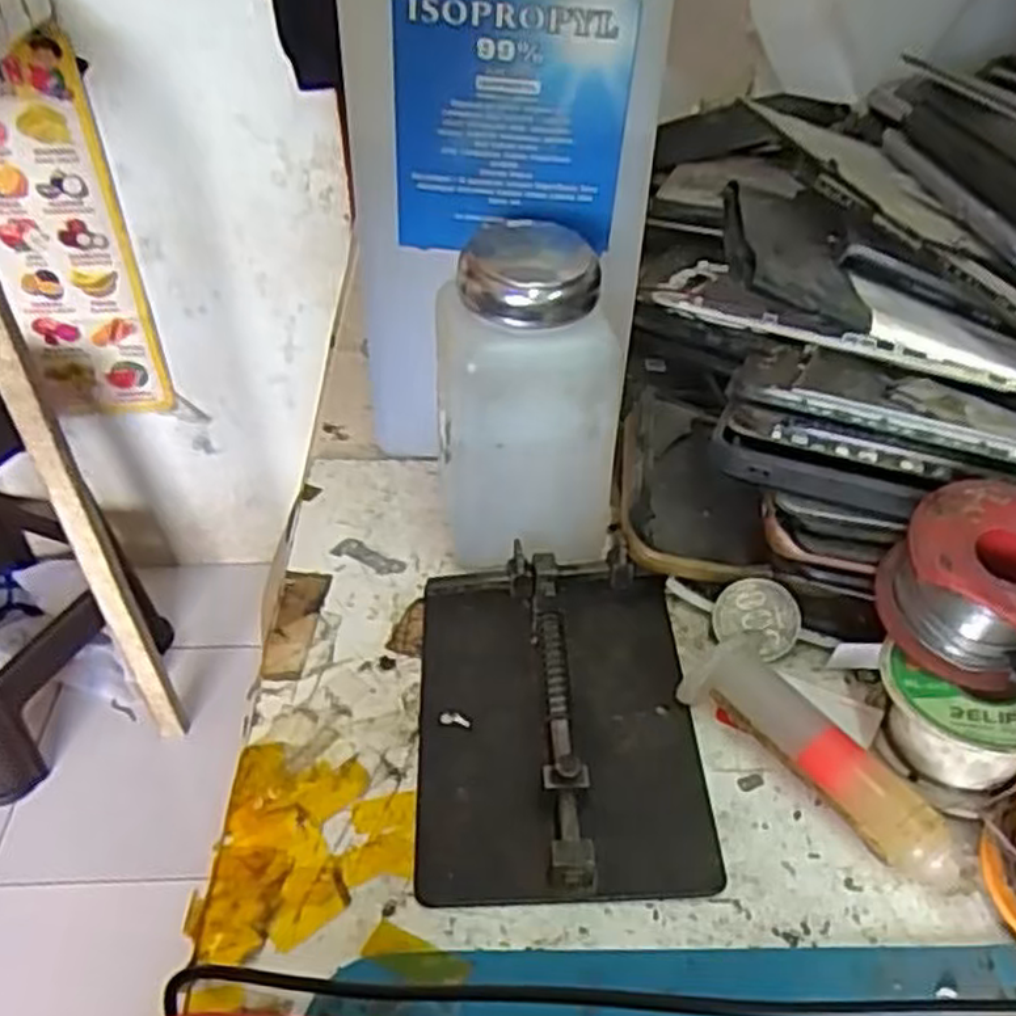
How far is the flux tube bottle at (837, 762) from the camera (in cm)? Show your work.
Opposite edges: (700, 660), (960, 873)
True span: about 9.2 cm
Span in pixels = sqrt((960 - 700)^2 + (873 - 660)^2) = 336 px
Focal length: about 950 px
Depth = focal length * true span / span in pixels = 950 * 9.2 / 336 = 26.0 cm
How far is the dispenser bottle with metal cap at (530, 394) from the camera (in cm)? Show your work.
Opposite edges: (526, 219), (526, 558)
True span: about 10.8 cm
Span in pixels = 558 - 219 = 339 px
Depth = focal length * true span / span in pixels = 950 * 10.8 / 339 = 30.3 cm
